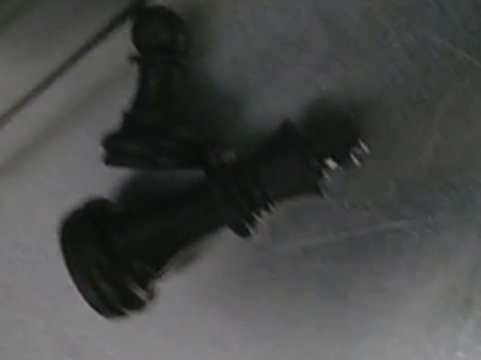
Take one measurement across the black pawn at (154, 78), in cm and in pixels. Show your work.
Real span ≈ 2.5 cm
Edge pixels: (154, 7), (154, 168)
Apparent span = 168 - 7 = 161 px
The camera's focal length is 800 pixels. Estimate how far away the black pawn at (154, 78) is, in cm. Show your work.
Distance = focal length * real span / apparent span = 800 * 2.5 / 161 = 12.4 cm
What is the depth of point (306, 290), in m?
0.131
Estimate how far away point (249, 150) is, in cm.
12.6
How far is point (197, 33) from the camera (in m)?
0.125
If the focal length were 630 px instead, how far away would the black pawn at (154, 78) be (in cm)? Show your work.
Distance = focal length * real span / apparent span = 630 * 2.5 / 161 = 9.8 cm
